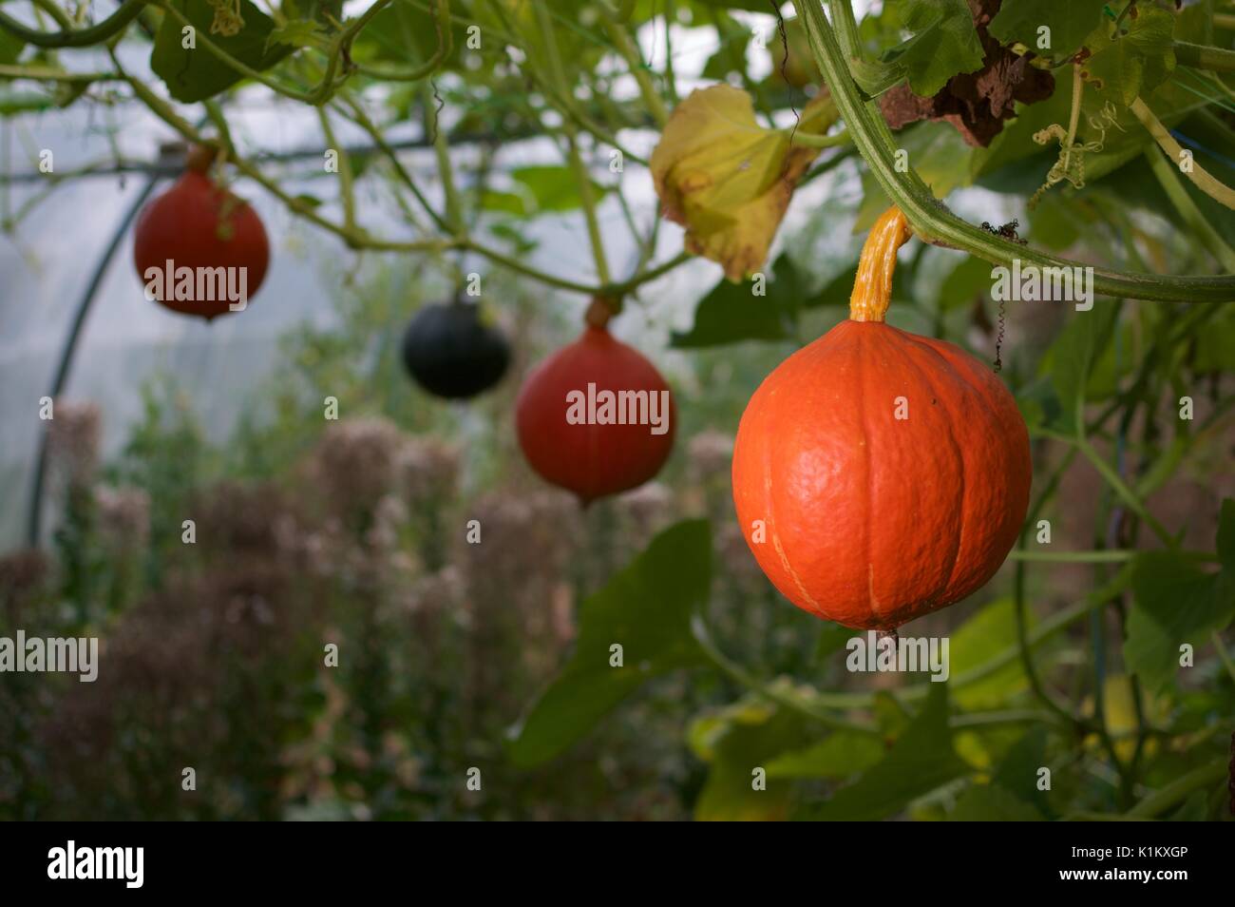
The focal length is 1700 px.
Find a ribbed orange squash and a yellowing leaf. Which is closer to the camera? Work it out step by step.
Ribbed orange squash: at (878, 465), depth ~ 78.4 cm
Yellowing leaf: at (730, 174), depth ~ 102.3 cm
Depths: 78.4 < 102.3
Closer: ribbed orange squash
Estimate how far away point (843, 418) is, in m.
0.781
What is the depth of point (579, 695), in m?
1.383
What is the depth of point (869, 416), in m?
0.780
